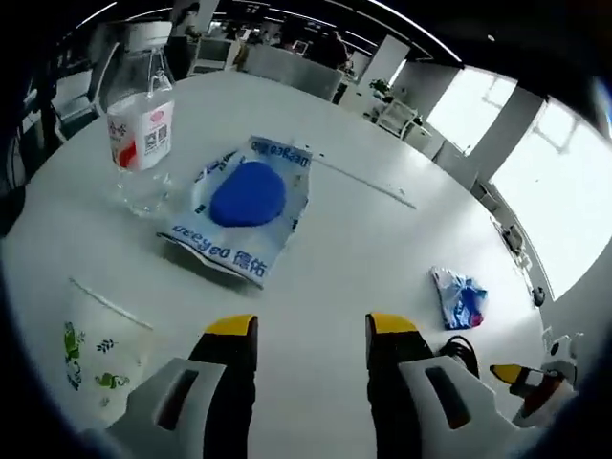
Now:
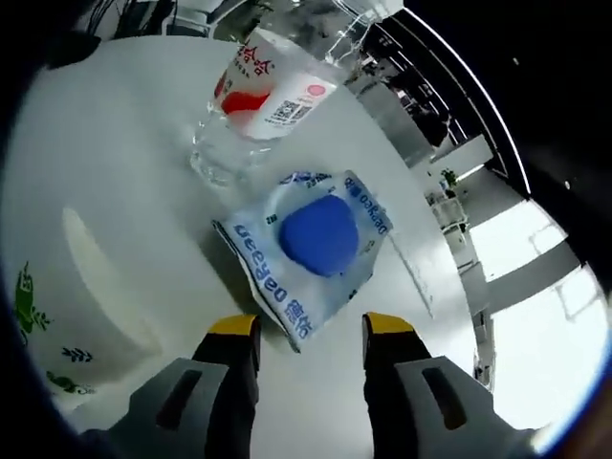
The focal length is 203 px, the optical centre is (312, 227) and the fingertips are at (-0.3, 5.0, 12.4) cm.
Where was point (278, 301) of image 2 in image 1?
[224, 258]
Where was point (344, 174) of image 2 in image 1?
[248, 141]
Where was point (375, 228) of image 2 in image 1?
[296, 164]
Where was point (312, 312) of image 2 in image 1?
[260, 253]
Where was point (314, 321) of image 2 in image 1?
[266, 260]
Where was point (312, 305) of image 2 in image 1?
[258, 249]
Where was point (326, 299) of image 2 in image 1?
[271, 239]
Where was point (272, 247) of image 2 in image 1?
[209, 227]
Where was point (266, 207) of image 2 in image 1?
[191, 204]
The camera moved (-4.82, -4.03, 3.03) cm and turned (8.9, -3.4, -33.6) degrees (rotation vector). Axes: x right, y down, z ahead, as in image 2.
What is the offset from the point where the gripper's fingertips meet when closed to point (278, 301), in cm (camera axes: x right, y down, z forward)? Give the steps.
In image 1: (224, 258)
Lens distortion: too large to triangulate
Depth ≈ 12.2 cm
Right of the camera ≈ -2.2 cm
Down from the camera ≈ 4.7 cm
From the fingertips = (right, down, depth) - fingertips = (-2.2, 4.7, 12.2) - (-0.3, 5.0, 12.4) = (-1.9, -0.3, -0.2) cm
Between the fingers? yes
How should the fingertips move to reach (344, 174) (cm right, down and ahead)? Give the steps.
In image 1: (248, 141)
Lens distortion: too large to triangulate
Depth ≈ 26.5 cm
Right of the camera ≈ 4.4 cm
Down from the camera ≈ -7.1 cm
From the fingertips = (right, down, depth) - fingertips = (4.4, -7.1, 26.5) - (-0.3, 5.0, 12.4) = (4.7, -12.1, 14.1) cm
Between the fingers? no
